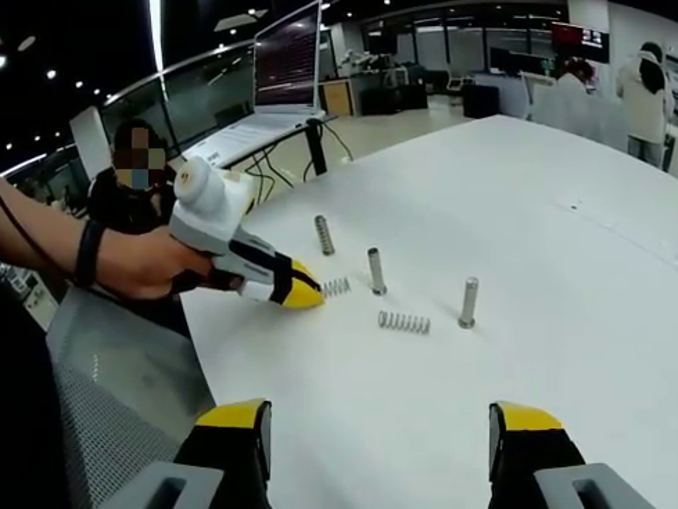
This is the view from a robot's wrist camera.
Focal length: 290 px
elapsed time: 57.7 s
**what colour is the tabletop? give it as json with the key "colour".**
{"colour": "white"}

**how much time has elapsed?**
57.7 s have elapsed.

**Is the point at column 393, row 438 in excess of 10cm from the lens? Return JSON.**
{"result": true}

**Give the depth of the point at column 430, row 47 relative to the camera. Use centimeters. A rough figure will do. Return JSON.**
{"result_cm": 450}

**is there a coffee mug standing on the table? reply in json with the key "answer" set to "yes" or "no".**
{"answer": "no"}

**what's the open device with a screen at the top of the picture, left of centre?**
it's a laptop.

